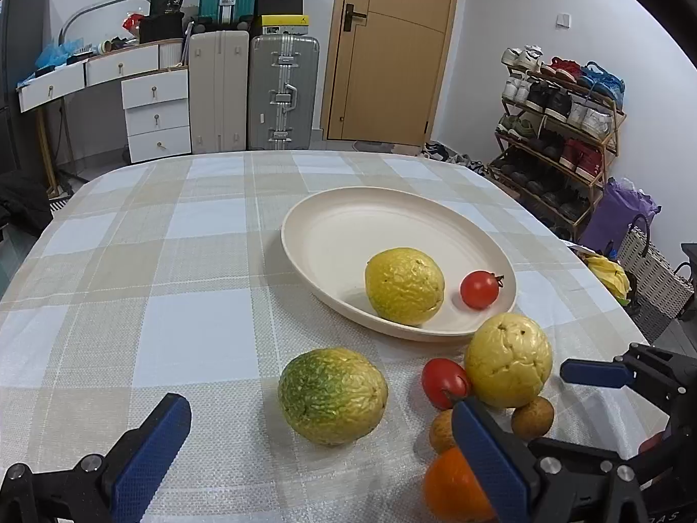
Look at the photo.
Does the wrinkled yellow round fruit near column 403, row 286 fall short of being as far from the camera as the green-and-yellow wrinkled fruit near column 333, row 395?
No
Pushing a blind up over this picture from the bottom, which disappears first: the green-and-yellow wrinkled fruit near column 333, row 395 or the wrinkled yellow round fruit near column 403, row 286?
The green-and-yellow wrinkled fruit
